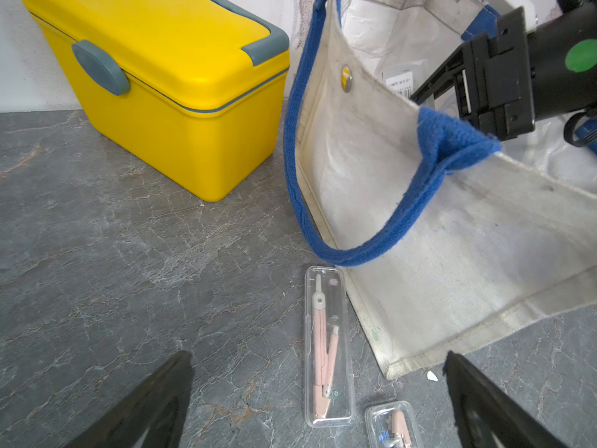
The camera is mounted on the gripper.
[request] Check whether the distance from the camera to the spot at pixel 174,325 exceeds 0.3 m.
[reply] no
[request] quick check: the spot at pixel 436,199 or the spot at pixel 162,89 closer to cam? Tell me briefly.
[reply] The spot at pixel 436,199, I think.
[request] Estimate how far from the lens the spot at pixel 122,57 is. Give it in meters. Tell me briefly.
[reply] Looks like 0.217 m.
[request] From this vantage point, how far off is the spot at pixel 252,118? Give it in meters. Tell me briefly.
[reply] Roughly 0.284 m.
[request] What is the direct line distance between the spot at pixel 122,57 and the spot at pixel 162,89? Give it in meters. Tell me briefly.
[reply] About 0.040 m.
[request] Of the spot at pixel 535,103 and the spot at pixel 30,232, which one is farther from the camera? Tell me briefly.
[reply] The spot at pixel 30,232 is the farther one.
